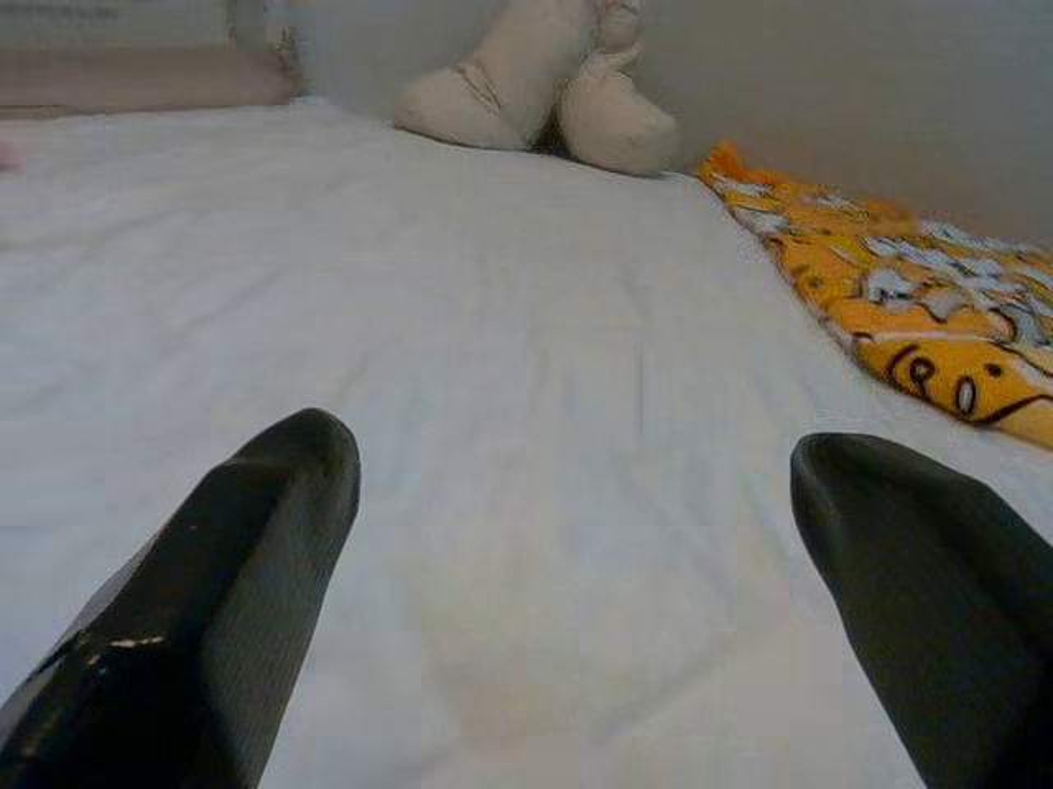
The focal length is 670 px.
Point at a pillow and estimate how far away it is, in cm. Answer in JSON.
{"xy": [491, 102], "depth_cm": 110.3}
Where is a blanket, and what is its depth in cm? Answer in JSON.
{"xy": [941, 308], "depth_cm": 53.9}
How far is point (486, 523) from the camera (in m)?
0.248
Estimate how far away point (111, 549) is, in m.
0.211
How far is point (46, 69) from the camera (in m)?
0.802
